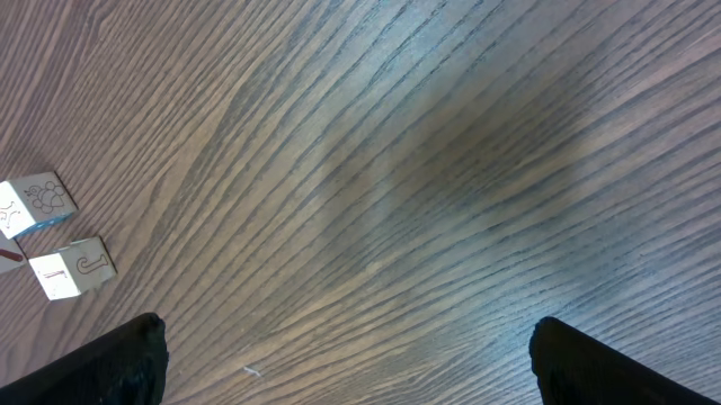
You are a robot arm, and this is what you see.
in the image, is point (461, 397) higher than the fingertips no
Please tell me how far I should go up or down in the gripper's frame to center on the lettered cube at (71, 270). down 6.6 cm
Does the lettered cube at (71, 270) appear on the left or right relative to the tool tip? left
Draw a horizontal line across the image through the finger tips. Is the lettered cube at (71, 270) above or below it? above
